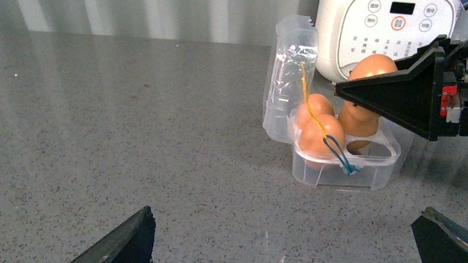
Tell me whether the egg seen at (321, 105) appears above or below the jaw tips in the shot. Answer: above
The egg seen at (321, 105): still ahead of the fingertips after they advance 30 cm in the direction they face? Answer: nope
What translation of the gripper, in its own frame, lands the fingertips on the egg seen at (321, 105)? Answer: 5.6 cm right, 4.7 cm down, 21.6 cm forward
